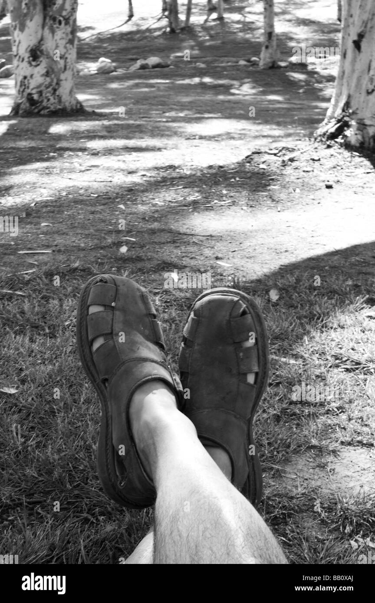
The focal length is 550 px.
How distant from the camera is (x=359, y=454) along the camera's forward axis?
2020mm

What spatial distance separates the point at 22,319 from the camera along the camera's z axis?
276cm

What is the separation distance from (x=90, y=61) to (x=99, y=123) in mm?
12268

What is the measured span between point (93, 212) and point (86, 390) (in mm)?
2234

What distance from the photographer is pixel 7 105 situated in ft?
34.1

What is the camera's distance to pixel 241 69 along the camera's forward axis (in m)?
16.3

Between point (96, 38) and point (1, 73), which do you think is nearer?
point (1, 73)

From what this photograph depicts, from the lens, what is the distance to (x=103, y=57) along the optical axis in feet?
63.8

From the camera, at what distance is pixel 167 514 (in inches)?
54.9

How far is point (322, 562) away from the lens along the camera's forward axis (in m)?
1.59

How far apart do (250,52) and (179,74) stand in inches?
210

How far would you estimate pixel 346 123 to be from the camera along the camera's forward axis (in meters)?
5.45

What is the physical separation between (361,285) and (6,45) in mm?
22999

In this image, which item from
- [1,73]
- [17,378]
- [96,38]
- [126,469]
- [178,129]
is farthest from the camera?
[96,38]

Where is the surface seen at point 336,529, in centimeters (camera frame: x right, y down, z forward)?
(46, 71, 172)

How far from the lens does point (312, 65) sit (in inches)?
666

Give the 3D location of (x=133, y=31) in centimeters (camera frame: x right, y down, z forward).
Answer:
(-234, -1171, 2394)

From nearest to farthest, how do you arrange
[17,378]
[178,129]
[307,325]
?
[17,378] < [307,325] < [178,129]

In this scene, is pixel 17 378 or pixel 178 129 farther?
pixel 178 129

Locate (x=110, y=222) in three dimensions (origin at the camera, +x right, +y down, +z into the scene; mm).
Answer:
(-563, -579, 4035)

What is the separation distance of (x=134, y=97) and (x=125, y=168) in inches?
261

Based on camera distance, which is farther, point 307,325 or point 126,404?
point 307,325

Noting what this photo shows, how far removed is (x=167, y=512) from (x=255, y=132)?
7.12 meters
